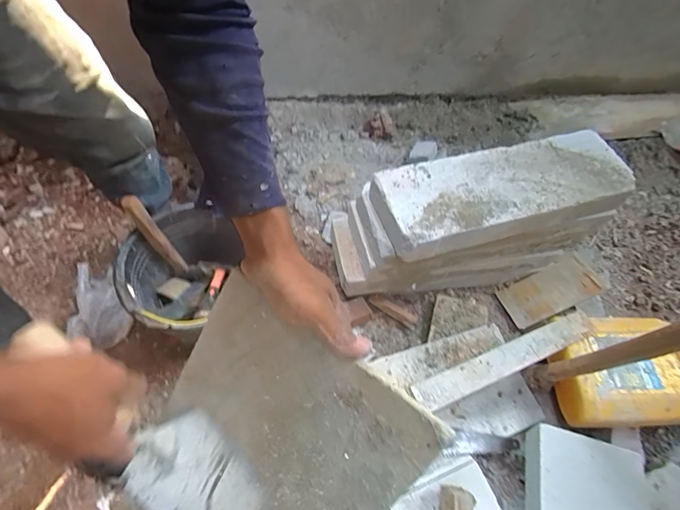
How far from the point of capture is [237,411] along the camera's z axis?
0.411 meters

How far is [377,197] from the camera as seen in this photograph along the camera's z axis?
2.875ft

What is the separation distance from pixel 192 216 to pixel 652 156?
63.24 inches

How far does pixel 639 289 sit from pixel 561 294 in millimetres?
277

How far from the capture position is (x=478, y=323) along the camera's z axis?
101.0 cm

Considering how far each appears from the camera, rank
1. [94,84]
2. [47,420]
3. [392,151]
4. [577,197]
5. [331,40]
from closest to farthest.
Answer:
[47,420], [94,84], [577,197], [331,40], [392,151]

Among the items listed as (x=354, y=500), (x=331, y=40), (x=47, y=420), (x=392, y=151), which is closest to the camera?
(x=47, y=420)

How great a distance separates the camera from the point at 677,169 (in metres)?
1.425

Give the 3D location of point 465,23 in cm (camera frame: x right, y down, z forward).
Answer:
(42.9, -79.0, 134.3)

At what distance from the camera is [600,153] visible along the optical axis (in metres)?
0.905

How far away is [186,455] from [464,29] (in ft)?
4.879

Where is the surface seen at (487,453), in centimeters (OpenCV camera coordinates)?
(32.2, 43.1, 85.2)

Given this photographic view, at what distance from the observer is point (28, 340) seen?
0.342 m

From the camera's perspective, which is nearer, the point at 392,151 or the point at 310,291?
the point at 310,291

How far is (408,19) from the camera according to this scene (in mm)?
1271

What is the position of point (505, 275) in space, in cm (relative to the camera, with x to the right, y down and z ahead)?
(46.2, 5.7, 109.5)

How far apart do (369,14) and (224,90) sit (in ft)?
3.592

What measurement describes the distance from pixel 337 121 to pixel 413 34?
1.258 feet

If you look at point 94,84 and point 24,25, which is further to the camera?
point 94,84

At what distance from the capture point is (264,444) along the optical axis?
398 millimetres

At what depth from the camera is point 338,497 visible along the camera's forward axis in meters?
0.378

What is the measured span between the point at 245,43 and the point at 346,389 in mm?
314

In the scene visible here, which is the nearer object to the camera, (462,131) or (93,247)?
(93,247)
